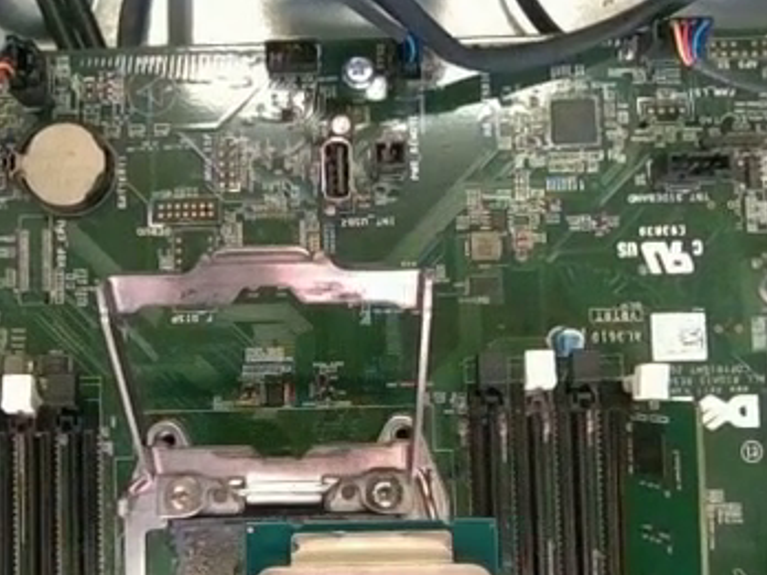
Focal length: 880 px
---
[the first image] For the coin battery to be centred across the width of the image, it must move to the right.
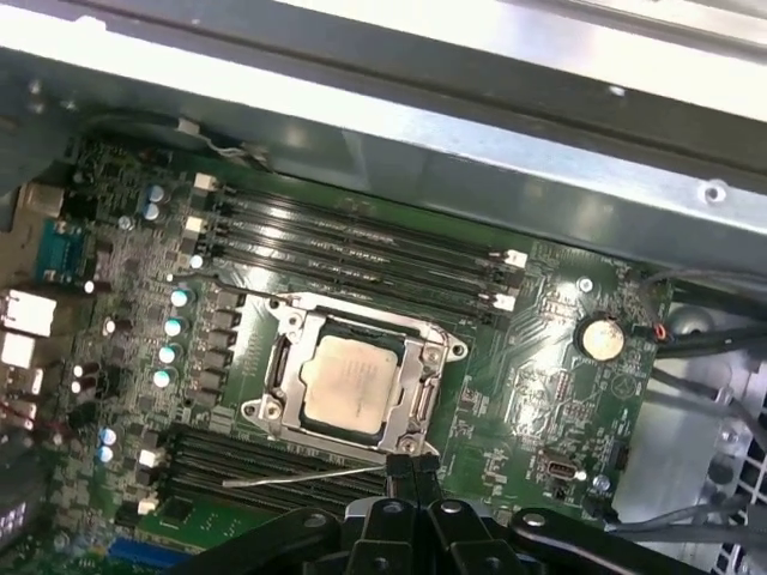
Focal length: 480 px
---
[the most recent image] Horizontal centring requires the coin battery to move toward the left.
